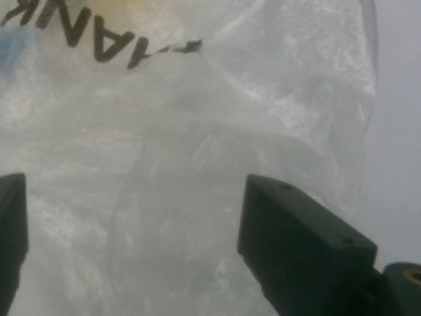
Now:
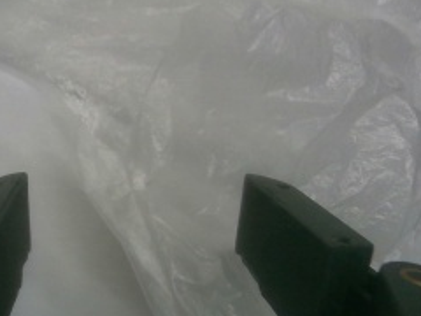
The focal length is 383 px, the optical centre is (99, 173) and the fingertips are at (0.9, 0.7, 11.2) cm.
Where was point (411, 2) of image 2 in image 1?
[313, 124]
